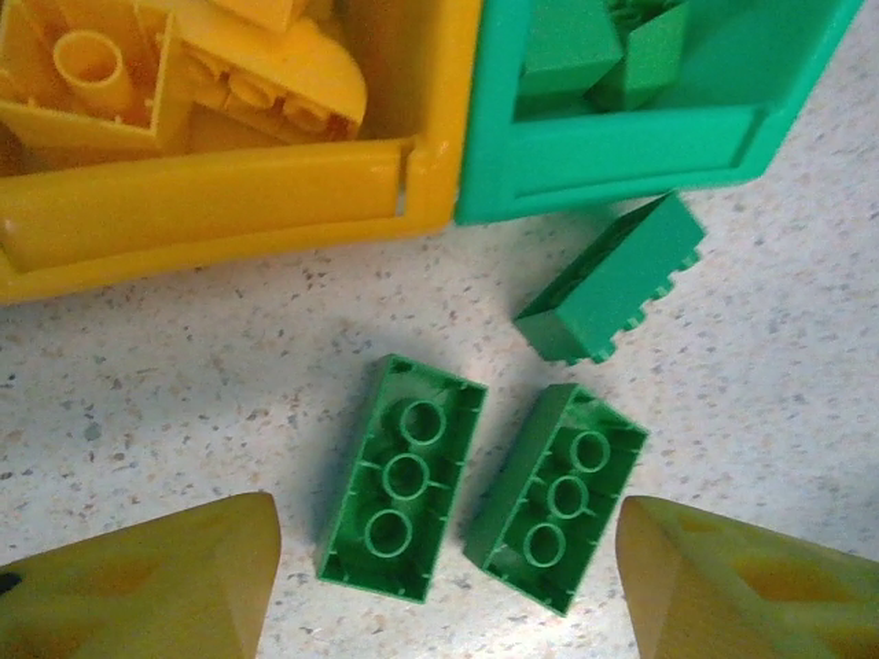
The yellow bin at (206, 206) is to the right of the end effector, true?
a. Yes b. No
b. No
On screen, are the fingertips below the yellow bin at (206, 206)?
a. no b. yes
b. yes
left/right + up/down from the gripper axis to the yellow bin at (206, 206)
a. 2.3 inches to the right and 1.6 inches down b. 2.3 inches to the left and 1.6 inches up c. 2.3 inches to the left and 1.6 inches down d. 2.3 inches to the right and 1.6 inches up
b. 2.3 inches to the left and 1.6 inches up
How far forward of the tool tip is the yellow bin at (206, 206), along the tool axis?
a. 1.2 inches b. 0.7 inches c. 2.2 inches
c. 2.2 inches
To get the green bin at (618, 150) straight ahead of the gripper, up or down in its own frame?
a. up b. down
a. up
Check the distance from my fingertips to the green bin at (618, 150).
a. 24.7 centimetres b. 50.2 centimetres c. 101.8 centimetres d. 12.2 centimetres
d. 12.2 centimetres
